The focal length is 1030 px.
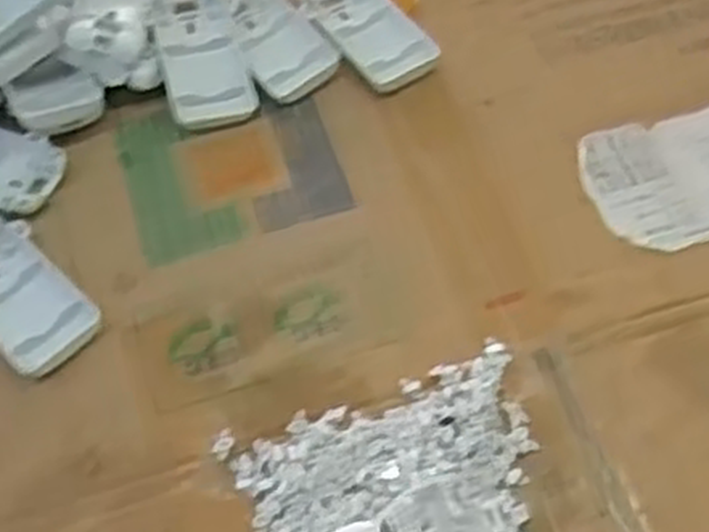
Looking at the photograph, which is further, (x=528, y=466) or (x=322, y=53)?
(x=322, y=53)

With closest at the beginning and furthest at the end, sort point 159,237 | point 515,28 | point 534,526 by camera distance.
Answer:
1. point 534,526
2. point 159,237
3. point 515,28

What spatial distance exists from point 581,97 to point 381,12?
0.419ft

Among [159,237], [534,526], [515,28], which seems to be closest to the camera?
[534,526]

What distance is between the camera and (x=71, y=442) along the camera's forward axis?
488 millimetres

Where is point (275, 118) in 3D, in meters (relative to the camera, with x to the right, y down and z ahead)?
(-0.044, -0.083, 0.579)

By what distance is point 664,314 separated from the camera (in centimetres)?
51.1

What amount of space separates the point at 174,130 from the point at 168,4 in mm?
81

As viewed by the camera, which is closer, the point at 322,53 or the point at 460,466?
the point at 460,466

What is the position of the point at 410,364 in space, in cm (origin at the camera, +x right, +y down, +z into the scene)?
(2.7, 4.7, 50.2)

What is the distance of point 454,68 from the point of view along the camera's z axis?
0.604m

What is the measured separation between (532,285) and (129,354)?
20.3cm

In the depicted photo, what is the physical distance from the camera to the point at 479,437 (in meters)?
0.473

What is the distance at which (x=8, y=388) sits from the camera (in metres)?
0.497

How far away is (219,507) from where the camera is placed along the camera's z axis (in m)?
0.471

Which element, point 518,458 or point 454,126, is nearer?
point 518,458

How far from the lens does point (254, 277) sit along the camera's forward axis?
530 millimetres

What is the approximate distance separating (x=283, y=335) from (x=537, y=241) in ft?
0.460

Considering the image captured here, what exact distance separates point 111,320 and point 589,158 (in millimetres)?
268

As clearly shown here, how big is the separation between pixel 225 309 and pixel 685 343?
22.8 cm

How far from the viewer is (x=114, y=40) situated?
559 mm

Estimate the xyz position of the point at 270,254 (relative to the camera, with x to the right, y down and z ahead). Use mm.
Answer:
(-43, -6, 539)

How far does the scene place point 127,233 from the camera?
546mm
